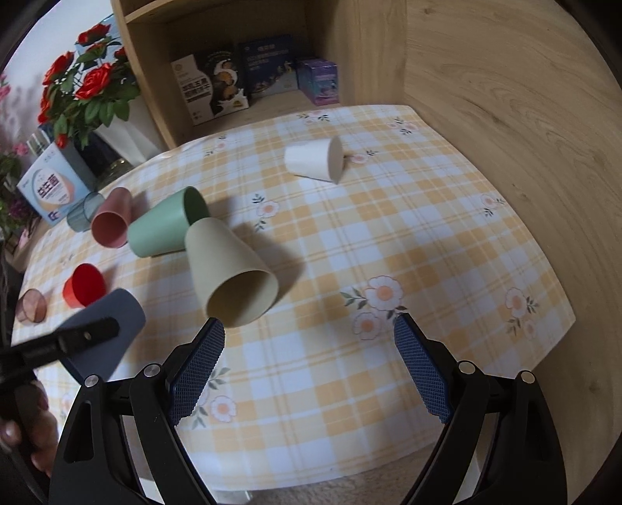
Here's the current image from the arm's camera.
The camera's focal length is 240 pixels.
point x=373, y=154 depth value	0.358 metres
viewer distance to point x=254, y=179	0.349 metres
point x=222, y=448–point x=494, y=227 distance	0.414 metres
point x=251, y=348 depth value	0.214 metres
point x=494, y=227 depth from viewpoint	0.258 metres
point x=222, y=448 depth value	0.160 metres
point x=396, y=187 distance from viewpoint	0.311 metres
Euclidean point x=251, y=348–point x=254, y=179	0.248 metres
